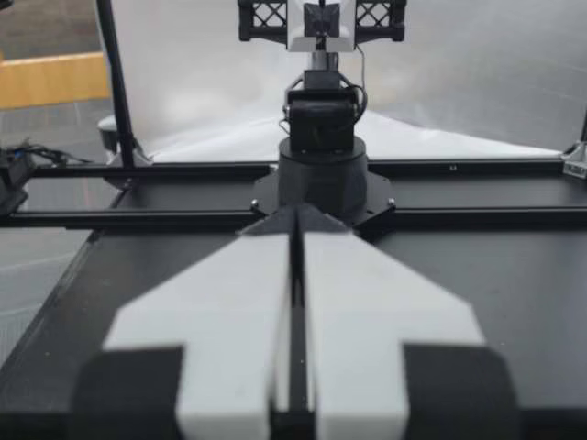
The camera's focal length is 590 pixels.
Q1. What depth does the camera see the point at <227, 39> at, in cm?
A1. 105.4 cm

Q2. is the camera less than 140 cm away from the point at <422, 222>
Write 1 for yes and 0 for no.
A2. 1

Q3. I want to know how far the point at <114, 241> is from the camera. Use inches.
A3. 31.1 in

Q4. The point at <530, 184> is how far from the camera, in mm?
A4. 921 mm

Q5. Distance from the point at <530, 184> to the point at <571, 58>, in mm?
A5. 261 mm

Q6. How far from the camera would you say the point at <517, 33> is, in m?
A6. 1.025 m

